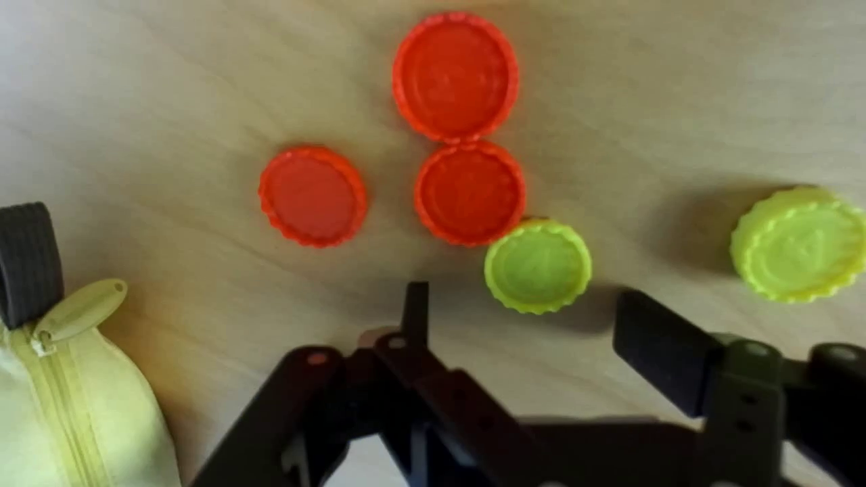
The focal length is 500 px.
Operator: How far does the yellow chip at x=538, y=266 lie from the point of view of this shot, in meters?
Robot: 0.151 m.
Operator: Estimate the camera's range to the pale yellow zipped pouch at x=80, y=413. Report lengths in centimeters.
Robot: It's about 16.9 cm away.
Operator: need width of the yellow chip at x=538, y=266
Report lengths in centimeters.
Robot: Best guess: 3.2 cm.
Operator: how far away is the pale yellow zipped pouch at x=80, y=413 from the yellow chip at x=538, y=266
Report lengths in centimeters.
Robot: Approximately 16.1 cm.
